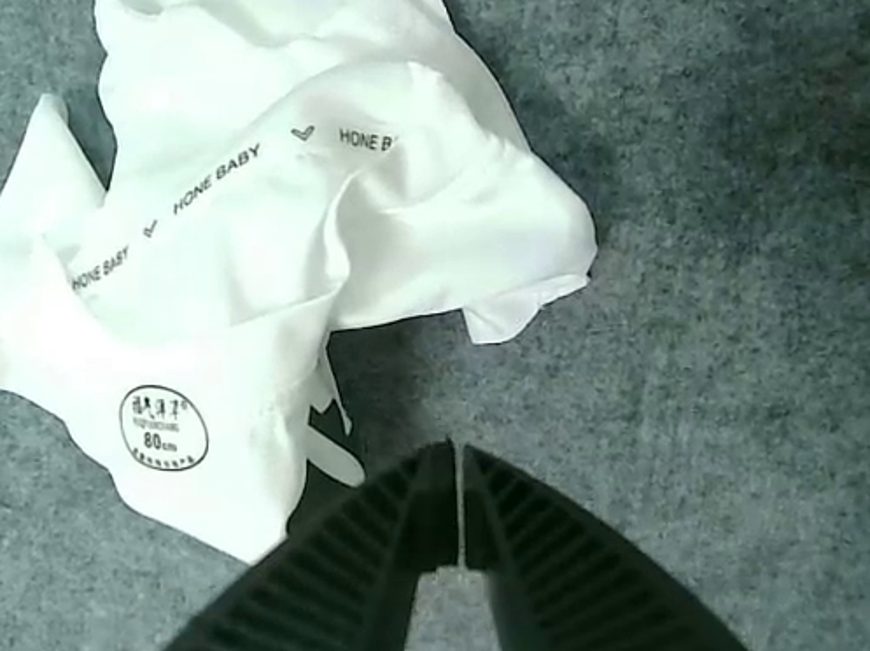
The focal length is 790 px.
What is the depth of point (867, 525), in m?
0.25
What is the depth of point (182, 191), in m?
0.20
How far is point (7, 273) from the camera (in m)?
0.23
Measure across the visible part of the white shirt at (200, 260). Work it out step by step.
True span ~ 16.5 cm
Edges: (37, 403), (459, 35)
Span in the image = sqrt((459 - 37)**2 + (403 - 35)**2) = 560 px
